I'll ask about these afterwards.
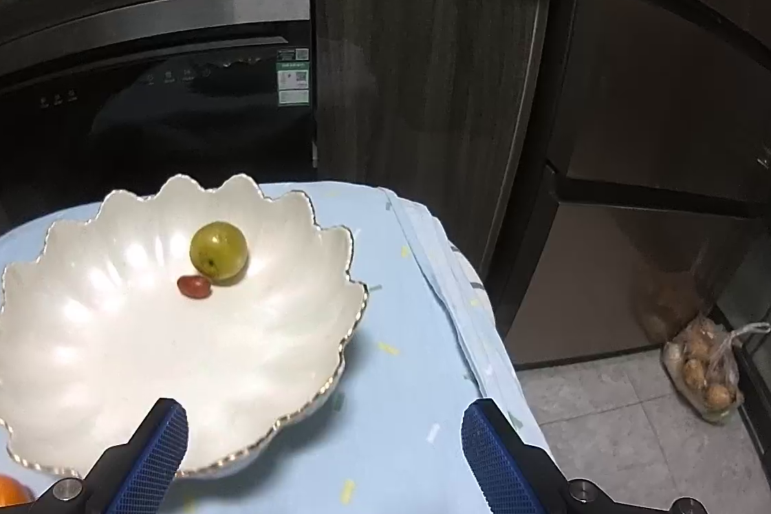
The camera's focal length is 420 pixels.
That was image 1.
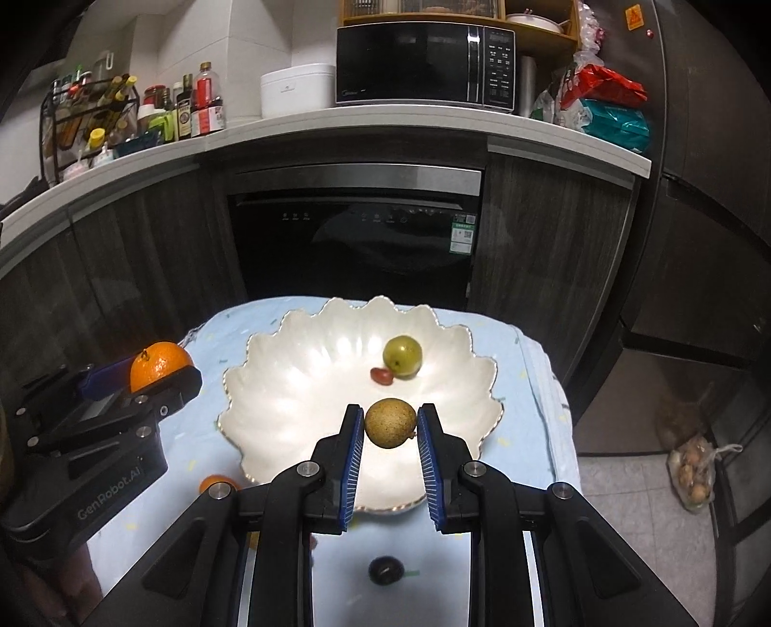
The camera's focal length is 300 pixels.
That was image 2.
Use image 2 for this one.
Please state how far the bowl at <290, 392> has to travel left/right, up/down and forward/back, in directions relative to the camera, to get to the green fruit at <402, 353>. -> Right 13.6 cm, up 4.8 cm, forward 0.6 cm
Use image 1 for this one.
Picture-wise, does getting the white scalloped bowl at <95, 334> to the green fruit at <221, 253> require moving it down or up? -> Up
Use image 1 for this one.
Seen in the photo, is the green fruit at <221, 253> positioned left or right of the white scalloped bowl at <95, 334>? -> Right
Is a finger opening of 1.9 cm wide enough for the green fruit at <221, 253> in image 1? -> No
